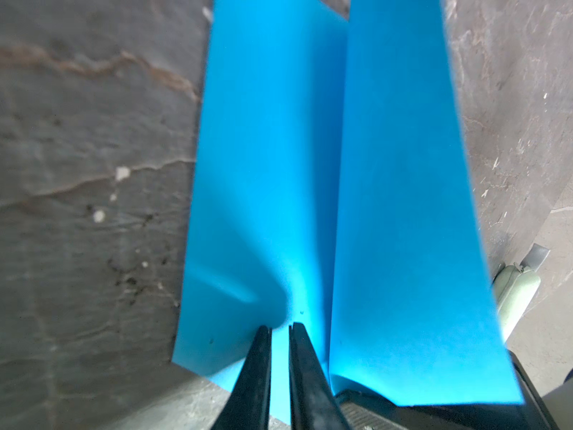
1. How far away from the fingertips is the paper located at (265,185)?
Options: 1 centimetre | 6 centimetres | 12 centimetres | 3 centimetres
6 centimetres
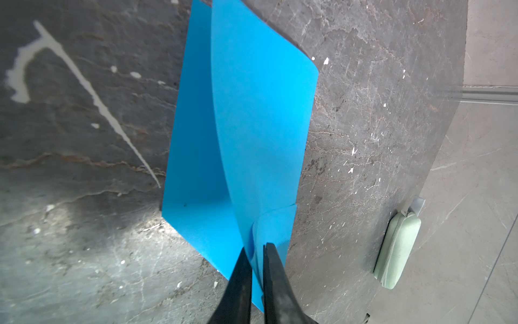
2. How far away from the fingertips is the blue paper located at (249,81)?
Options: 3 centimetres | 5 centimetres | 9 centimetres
9 centimetres
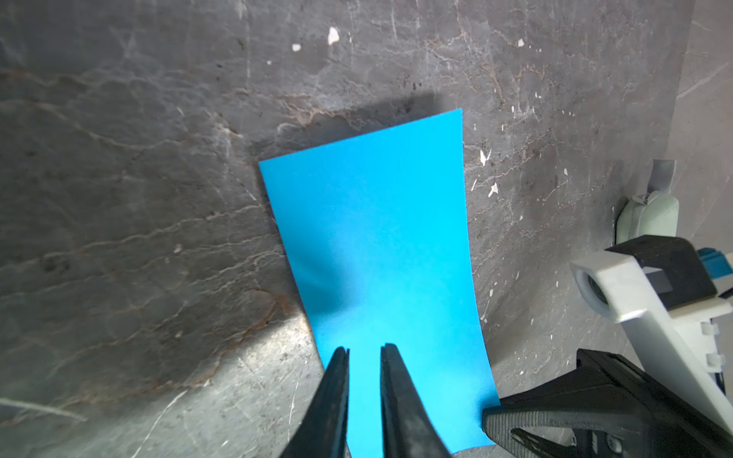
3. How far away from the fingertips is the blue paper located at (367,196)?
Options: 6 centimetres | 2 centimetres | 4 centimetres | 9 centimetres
6 centimetres
